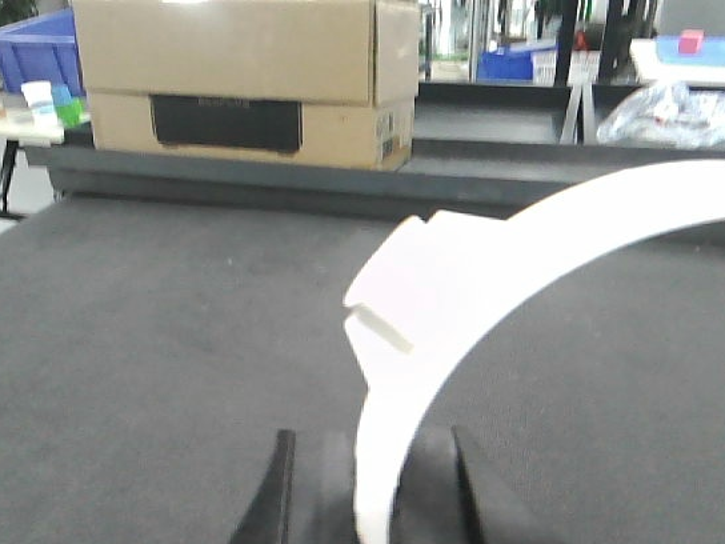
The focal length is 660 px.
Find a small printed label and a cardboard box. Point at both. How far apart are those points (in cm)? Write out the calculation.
Small printed label: pixel (387, 130), depth ≈ 96.8 cm
Cardboard box: pixel (240, 46), depth ≈ 91.2 cm
Offset in the image plane ≈ 22.6 cm
Depth offset = 96.8 − 91.2 = 5.6 cm
Straight-line distance = √(offset in the image plane² + depth offset²) = √(22.6² + 5.6²) = 23.3 cm
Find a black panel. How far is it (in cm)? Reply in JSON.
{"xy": [227, 123], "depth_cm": 96.5}
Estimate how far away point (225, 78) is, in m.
0.934
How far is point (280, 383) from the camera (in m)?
0.636
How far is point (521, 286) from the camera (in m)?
0.099
